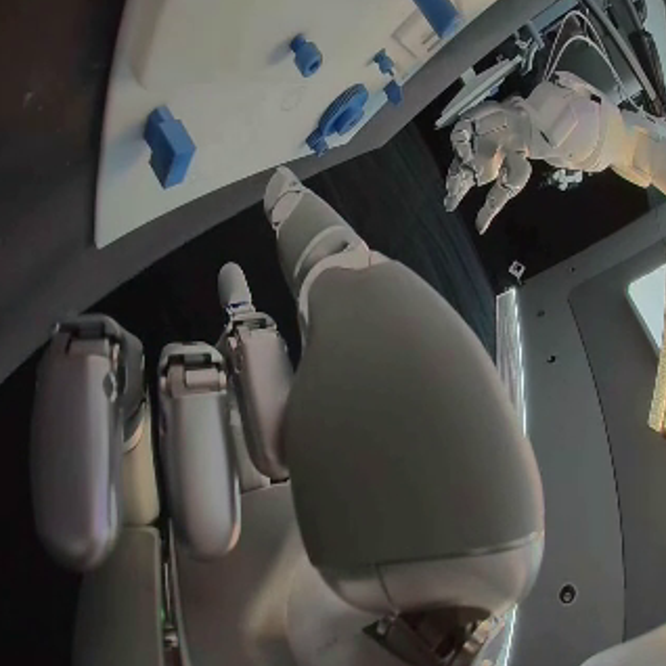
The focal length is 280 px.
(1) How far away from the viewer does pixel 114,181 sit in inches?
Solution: About 4.3 in.
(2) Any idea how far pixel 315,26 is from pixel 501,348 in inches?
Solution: About 105.9 in.
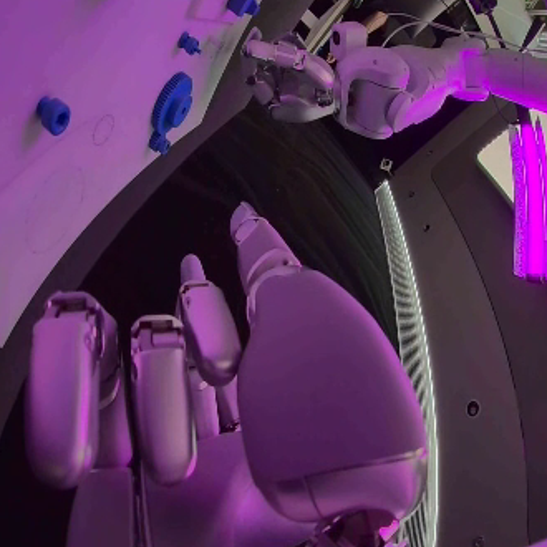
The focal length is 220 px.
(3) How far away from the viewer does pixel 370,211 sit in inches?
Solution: About 93.3 in.
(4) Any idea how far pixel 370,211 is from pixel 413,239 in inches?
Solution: About 21.6 in.
